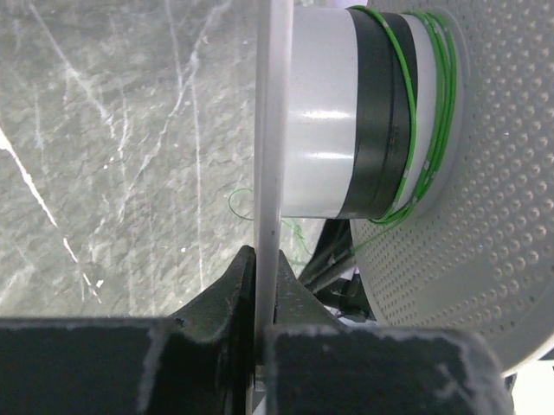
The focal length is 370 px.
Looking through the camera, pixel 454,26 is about 12 cm away.
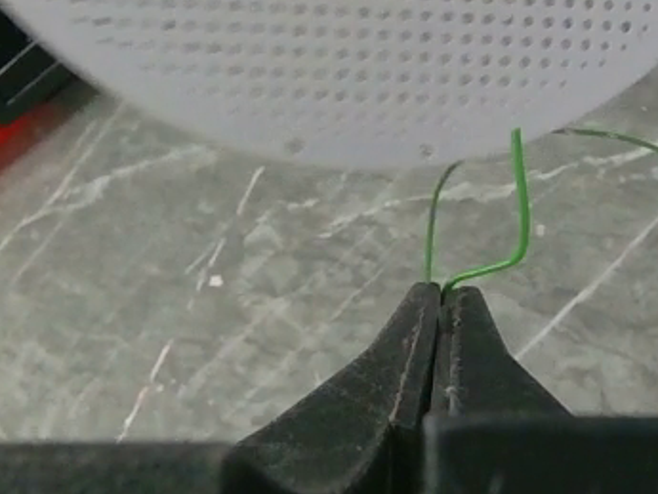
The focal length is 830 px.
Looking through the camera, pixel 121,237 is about 49 cm away.
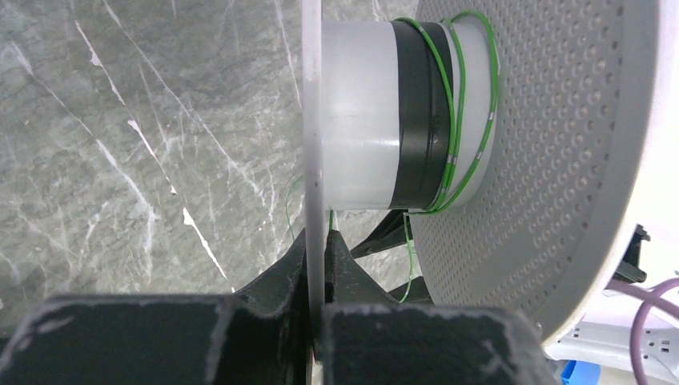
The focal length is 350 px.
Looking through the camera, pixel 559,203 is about 9 cm away.
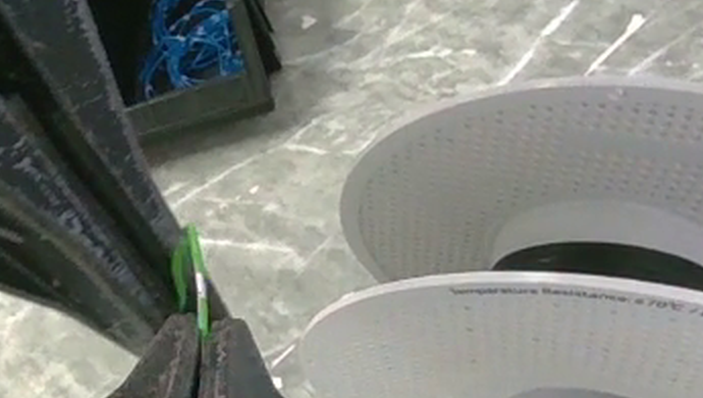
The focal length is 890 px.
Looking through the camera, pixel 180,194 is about 55 cm away.
